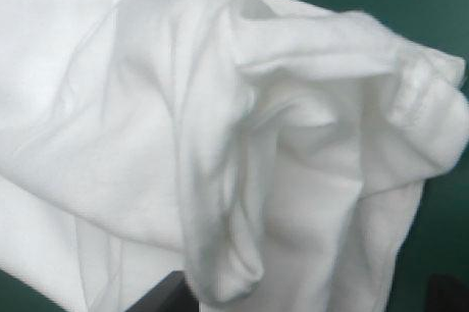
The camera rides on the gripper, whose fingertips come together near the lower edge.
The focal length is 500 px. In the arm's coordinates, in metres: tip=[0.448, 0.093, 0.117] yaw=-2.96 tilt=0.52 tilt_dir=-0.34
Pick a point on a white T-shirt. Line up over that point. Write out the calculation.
White T-shirt: pixel (288, 182)
Where the gripper would land: (359, 273)
Offset right in the picture ~ -0.017 m
Offset up in the picture ~ 0.028 m
Picture right, in the arm's axes = (cos(yaw), sin(yaw)) = (cos(-2.96), sin(-2.96)) = (-0.984, -0.181)
Picture up, in the arm's axes = (-sin(yaw), cos(yaw)) = (0.181, -0.984)
Move = offset right * picture right + offset up * picture up = -0.017 * (-0.984, -0.181) + 0.028 * (0.181, -0.984) = (0.022, -0.024) m
Target = tip + move = (0.448, 0.093) + (0.022, -0.024) = (0.470, 0.069) m
Length of the move = sqrt(0.022**2 + (-0.024)**2) = 0.033 m
Already lined up (within 0.02 m)? 0.033 >= 0.02, so no
